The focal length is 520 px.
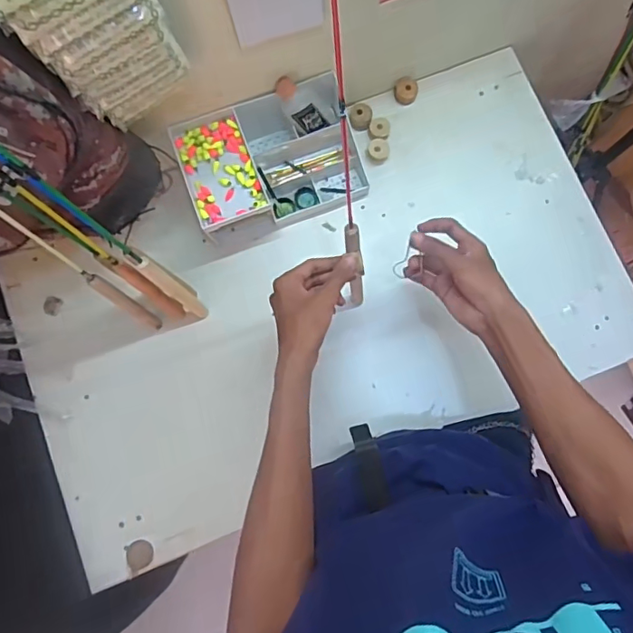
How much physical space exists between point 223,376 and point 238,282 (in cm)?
14.1

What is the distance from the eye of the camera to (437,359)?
717 mm

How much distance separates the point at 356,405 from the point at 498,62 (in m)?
0.554

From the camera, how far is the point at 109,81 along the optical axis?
17.79 inches

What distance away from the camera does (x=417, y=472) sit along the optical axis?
48.5 centimetres

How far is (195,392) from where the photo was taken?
2.502ft

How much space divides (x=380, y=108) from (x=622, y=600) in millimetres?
661

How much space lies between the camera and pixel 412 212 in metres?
0.735

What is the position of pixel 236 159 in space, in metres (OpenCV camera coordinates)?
(-0.102, -0.203, 0.662)

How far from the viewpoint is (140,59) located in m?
0.446

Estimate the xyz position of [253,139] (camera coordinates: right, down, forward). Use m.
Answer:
(-0.093, -0.265, 0.762)

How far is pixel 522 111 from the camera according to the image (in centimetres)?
74.0

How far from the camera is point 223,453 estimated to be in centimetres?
75.8

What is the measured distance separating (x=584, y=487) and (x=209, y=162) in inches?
21.53

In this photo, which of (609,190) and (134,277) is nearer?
(134,277)

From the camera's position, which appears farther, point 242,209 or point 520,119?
point 520,119

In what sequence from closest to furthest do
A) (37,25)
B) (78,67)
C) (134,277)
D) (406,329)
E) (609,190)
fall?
(37,25)
(78,67)
(134,277)
(406,329)
(609,190)

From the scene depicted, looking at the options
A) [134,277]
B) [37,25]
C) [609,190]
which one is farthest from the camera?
[609,190]

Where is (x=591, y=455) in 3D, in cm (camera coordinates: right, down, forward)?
(23.4, 11.7, 43.8)

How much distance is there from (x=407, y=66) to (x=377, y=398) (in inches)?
18.49

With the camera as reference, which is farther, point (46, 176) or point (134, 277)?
point (134, 277)

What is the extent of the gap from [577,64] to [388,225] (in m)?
0.491

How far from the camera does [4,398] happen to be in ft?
2.303
